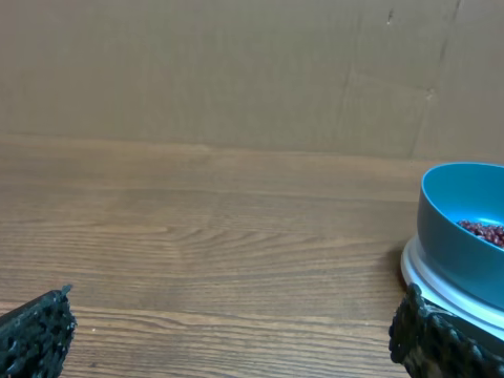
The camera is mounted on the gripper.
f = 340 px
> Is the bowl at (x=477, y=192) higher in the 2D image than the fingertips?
yes
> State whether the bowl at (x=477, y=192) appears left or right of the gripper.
right
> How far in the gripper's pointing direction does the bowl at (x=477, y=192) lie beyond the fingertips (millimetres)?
253
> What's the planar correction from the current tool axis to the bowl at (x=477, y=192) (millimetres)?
253 right, then 89 down
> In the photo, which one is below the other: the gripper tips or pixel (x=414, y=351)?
pixel (x=414, y=351)
